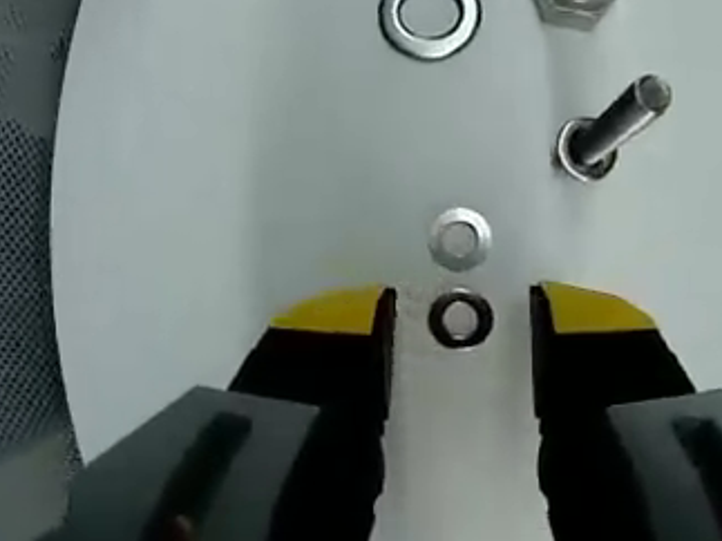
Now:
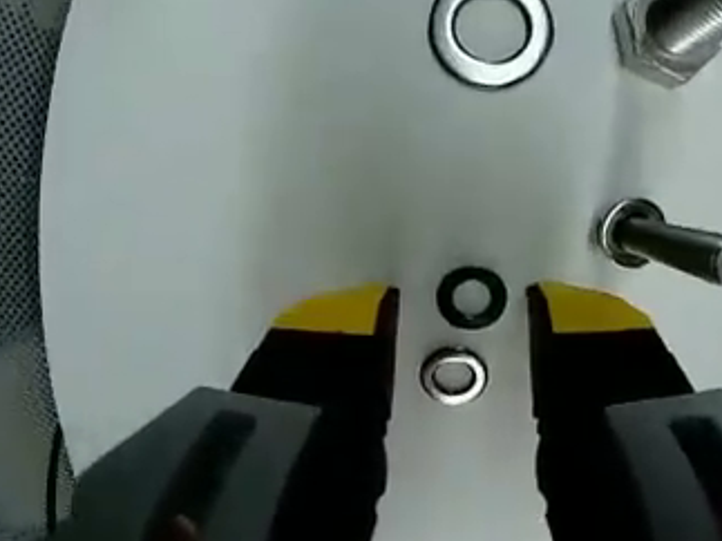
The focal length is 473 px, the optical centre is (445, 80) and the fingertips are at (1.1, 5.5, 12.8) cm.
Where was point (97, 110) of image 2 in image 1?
[99, 157]
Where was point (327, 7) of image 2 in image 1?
[293, 23]
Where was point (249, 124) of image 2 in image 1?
[239, 131]
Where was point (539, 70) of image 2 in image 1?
[476, 36]
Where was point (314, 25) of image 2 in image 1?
[284, 39]
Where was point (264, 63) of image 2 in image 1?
[246, 77]
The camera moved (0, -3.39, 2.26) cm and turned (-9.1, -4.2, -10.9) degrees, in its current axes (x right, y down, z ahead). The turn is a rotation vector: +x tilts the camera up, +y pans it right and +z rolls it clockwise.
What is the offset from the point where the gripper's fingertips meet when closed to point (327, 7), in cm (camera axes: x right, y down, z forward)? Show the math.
Same point in image 1: (293, 23)
Lens distortion: small
With the camera's turn undone = (293, 23) rotated by (9.1, 4.2, 10.9) degrees = (346, -78)
Disparity in y = -78 - 7 = -85 px
Pixels from centre = -78 - 80 = -158 px
Depth = (focal length * move down - pixels from centre * move ahead) / disparity = (473 * (-3.39) - (-158) * 2.26) / (-85) = (-1603.47 - (-357.08)) / (-85) = -1246.39 / (-85) = 14.7 cm
Right of the camera ≈ -3.8 cm
Down from the camera ≈ -2.3 cm
From the fingertips = (right, down, depth) - fingertips = (-3.8, -2.3, 14.7) - (1.1, 5.5, 12.8) = (-4.9, -7.8, 1.9) cm
Would the fingertips close on that exact spot? no
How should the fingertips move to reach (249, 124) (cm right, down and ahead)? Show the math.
Same point in image 1: (239, 131)
Lens distortion: noticeable, but triangulation still works here
With the camera's turn undone = (239, 131) rotated by (9.1, 4.2, 10.9) degrees = (280, 20)
Disparity in y = 20 - 124 = -104 px
Pixels from centre = 20 - 80 = -60 px
Depth = (focal length * move down - pixels from centre * move ahead) / disparity = (473 * (-3.39) - (-60) * 2.26) / (-104) = (-1603.47 - (-135.6)) / (-104) = -1467.87 / (-104) = 14.1 cm
Right of the camera ≈ -6.2 cm
Down from the camera ≈ 1.4 cm
From the fingertips = (right, down, depth) - fingertips = (-6.2, 1.4, 14.1) - (1.1, 5.5, 12.8) = (-7.3, -4.1, 1.3) cm
Would the fingertips close on that exact spot? no
